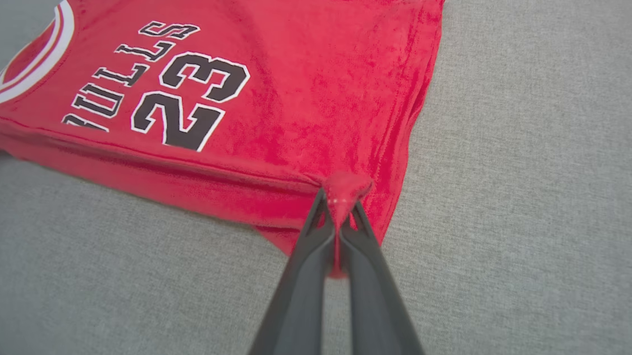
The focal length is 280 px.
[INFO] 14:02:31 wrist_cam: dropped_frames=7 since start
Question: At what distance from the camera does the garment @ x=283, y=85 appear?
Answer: 0.217 m

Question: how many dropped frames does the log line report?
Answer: The log reports 7 dropped frames since start.

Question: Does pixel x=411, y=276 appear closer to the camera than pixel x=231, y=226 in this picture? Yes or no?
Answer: yes

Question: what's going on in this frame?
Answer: A dark two-fingered gripper is pinching the edge of a red jersey lying on a grey surface.

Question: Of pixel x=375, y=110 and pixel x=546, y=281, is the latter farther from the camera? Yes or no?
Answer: no

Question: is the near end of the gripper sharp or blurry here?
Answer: blurry, out of focus

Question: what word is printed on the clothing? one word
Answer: Bulls

